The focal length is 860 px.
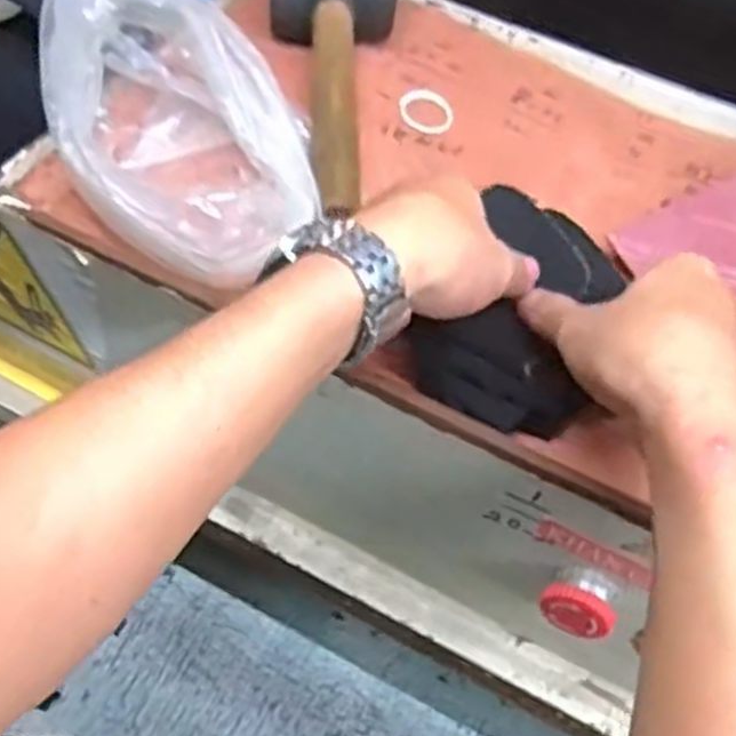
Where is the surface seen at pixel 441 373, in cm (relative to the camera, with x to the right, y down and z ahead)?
(3.6, 0.6, 44.3)

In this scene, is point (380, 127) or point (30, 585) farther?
point (380, 127)

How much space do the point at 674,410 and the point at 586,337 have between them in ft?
0.214

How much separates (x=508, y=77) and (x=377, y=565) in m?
0.347

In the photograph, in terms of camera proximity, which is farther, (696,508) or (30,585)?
(696,508)

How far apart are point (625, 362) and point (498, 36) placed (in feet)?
1.243

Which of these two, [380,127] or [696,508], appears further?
[380,127]

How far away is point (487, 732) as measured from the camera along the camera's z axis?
24.15 inches

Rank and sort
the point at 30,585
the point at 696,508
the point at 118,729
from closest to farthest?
the point at 30,585, the point at 696,508, the point at 118,729

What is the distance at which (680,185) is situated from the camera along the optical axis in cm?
59.7

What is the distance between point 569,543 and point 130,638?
0.354m

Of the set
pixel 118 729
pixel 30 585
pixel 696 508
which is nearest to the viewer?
pixel 30 585

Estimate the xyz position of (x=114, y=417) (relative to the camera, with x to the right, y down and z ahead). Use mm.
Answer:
(-86, 18, 286)

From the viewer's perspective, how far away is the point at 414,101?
0.618m

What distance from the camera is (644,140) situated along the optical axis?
2.047 ft

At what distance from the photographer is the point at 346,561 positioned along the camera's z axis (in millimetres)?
565

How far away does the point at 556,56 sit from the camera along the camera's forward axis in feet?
2.169

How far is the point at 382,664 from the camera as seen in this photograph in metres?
0.638

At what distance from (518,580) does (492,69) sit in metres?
0.353

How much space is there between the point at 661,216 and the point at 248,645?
40.7 centimetres

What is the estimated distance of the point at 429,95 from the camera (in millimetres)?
624

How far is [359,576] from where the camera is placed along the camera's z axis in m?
0.554

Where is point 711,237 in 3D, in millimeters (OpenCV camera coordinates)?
(199, -70, 543)
